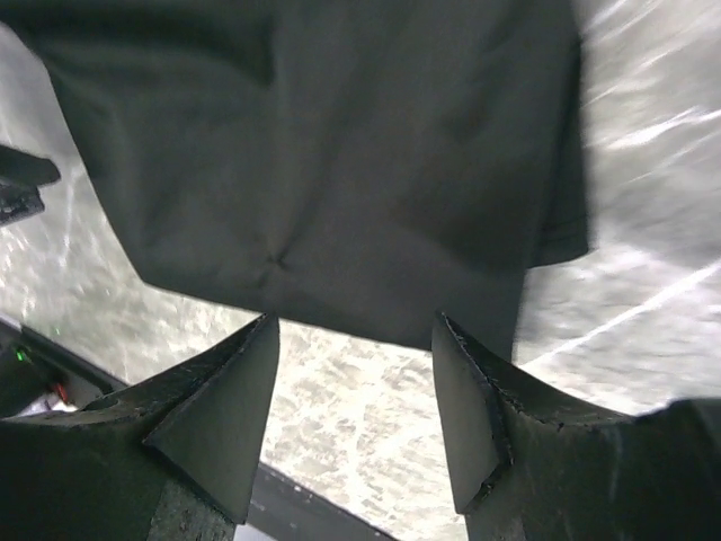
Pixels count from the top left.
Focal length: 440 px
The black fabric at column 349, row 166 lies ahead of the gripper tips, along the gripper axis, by 8.4 cm.
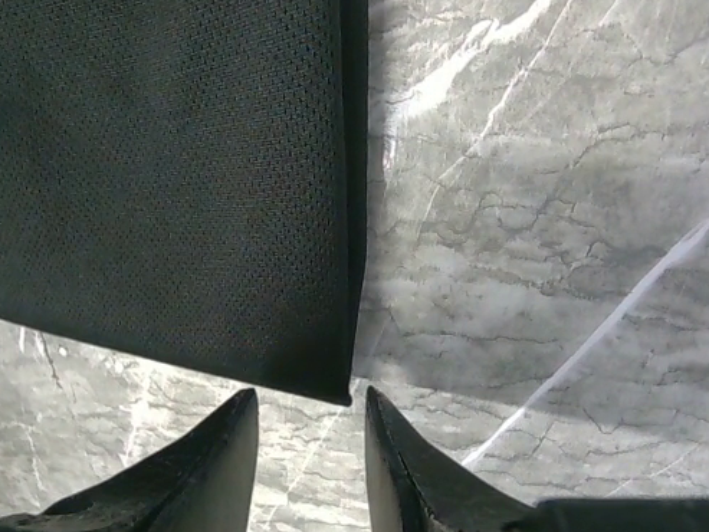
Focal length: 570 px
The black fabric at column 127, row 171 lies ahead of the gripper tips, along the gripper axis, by 4.0 cm.
